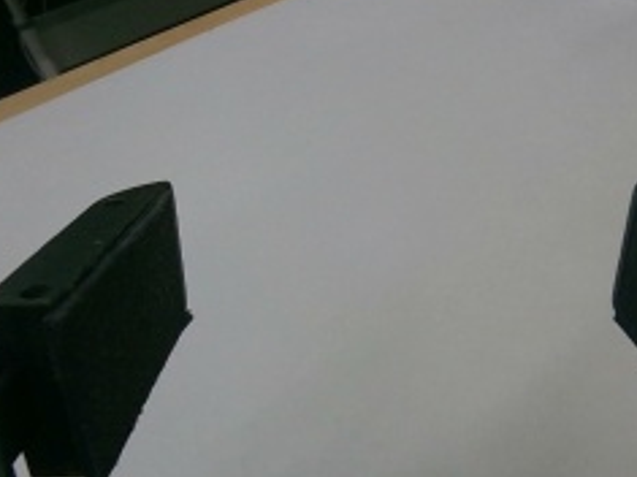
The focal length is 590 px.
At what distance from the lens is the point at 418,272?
0.780 ft

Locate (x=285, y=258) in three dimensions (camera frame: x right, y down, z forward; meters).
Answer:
(-0.014, 0.009, 0.262)

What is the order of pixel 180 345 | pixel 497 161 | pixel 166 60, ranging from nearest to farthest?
pixel 180 345 < pixel 497 161 < pixel 166 60

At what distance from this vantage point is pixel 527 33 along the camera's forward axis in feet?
1.267

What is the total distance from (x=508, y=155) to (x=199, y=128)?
19.3 cm

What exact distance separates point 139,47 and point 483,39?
291mm

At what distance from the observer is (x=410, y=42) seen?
414 mm

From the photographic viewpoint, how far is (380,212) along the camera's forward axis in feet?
0.894

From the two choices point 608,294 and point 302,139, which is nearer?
point 608,294

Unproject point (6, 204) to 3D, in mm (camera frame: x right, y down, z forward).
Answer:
(-179, -19, 353)

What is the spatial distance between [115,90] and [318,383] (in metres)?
0.331

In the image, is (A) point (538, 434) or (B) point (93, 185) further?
(B) point (93, 185)

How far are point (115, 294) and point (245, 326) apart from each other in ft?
0.499

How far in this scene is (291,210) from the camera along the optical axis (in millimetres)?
288

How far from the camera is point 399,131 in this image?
12.71 inches

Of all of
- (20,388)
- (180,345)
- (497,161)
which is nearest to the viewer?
(20,388)

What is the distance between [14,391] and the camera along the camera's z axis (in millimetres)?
76

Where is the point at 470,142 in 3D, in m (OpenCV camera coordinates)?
(0.079, -0.050, 0.301)

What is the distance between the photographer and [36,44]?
154.8 cm

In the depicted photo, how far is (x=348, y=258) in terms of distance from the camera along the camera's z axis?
0.831 ft

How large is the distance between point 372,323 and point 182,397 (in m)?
0.074
